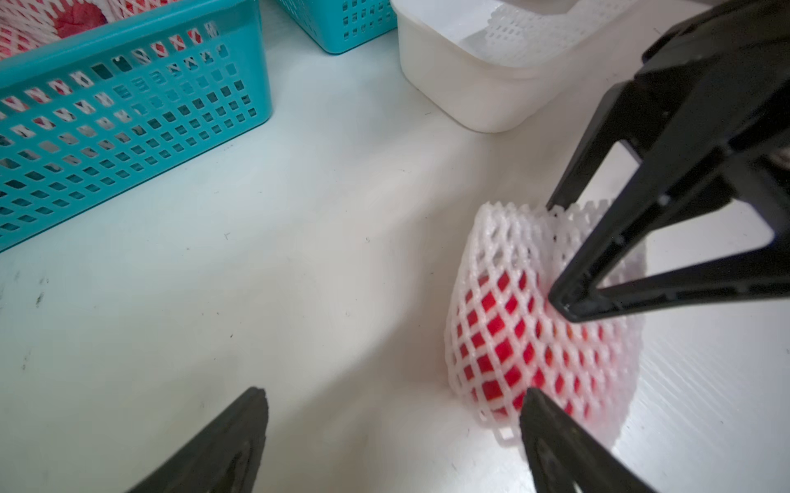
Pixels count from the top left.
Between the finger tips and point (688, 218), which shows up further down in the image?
the finger tips
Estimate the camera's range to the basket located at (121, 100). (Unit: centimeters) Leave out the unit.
16.8
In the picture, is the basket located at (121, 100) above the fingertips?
yes
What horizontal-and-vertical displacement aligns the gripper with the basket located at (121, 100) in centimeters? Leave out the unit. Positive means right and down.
-16.6, -8.6
